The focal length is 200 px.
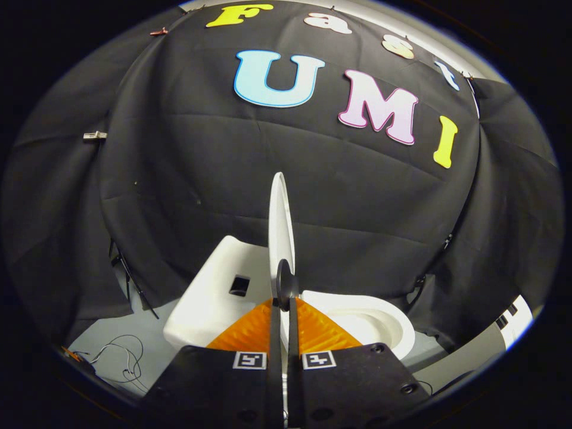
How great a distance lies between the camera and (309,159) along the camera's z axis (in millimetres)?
679

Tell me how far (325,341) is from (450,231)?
124.4 centimetres

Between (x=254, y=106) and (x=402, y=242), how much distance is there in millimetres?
956

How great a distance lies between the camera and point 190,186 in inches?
25.75

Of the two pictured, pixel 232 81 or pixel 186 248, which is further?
pixel 186 248

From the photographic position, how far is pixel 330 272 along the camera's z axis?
86.8cm

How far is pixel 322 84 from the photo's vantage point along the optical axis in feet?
1.869

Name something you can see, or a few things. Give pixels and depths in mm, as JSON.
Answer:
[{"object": "white toilet bowl", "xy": [375, 325], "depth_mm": 562}, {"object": "white tank", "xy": [214, 292], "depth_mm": 321}]

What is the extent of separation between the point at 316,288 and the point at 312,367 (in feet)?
3.032

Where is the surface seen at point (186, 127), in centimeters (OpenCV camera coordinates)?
(-35.6, -36.2, 57.1)

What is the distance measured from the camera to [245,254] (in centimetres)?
48.0

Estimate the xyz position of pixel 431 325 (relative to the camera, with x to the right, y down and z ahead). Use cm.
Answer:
(95.0, 80.6, 79.1)

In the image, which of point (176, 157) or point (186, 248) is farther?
point (186, 248)

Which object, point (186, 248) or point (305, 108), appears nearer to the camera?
point (305, 108)

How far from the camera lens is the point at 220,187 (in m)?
0.670

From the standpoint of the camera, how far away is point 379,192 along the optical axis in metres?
0.751

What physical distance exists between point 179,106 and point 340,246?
93.1 cm

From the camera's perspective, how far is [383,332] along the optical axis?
0.521 m
